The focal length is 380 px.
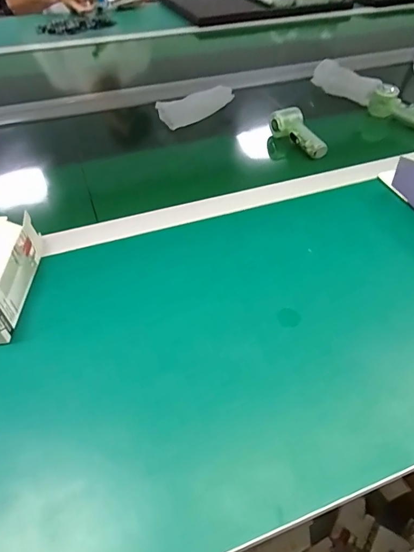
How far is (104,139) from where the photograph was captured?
82.0 cm

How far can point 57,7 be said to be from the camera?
4.400ft

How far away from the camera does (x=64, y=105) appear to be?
0.74 meters

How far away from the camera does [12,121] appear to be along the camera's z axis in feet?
2.37

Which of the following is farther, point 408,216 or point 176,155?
point 176,155

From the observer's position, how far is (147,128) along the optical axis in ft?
2.72

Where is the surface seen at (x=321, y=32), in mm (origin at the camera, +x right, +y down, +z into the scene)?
(399, -848, 1337)

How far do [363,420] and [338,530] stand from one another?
0.25 metres

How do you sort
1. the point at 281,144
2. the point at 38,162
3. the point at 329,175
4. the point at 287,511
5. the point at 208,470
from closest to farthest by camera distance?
the point at 287,511
the point at 208,470
the point at 329,175
the point at 281,144
the point at 38,162

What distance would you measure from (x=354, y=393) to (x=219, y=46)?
1.15 m

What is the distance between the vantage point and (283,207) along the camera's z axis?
0.53 meters

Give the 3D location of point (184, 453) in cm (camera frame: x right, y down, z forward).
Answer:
(-3.1, 24.8, 53.6)

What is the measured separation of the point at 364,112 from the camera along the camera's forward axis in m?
0.74

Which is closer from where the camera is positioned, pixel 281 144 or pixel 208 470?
pixel 208 470

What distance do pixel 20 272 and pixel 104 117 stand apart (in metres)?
0.46

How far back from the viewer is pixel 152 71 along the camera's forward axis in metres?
1.34

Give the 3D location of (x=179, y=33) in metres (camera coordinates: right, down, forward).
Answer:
(-0.081, -0.702, 1.117)

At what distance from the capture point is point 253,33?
1227 mm

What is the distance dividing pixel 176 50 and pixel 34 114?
637 millimetres

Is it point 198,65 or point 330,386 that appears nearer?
point 330,386

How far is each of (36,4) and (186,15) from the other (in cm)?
55.1

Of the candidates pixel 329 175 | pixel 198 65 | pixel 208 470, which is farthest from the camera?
pixel 198 65

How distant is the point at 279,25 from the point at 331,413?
1.23 meters
